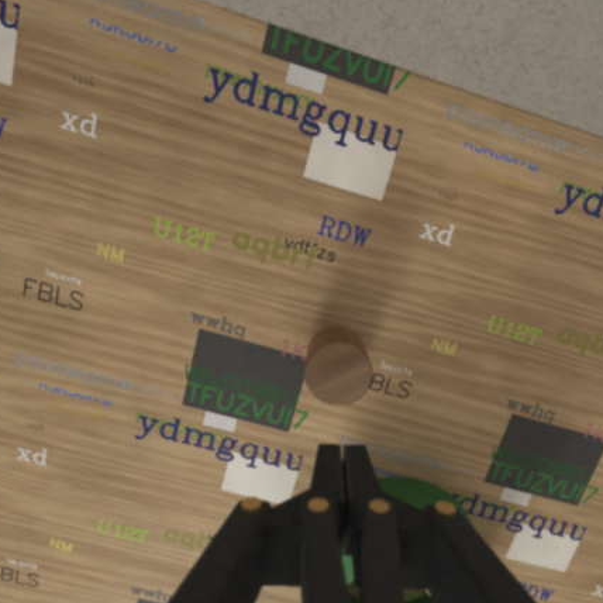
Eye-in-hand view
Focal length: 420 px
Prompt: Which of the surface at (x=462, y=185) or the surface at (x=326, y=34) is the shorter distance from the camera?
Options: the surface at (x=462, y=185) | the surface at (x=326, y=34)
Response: the surface at (x=462, y=185)

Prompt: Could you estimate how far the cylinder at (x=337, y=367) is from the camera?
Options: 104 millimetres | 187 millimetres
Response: 187 millimetres

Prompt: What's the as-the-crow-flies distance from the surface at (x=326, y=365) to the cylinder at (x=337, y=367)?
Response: 5 millimetres

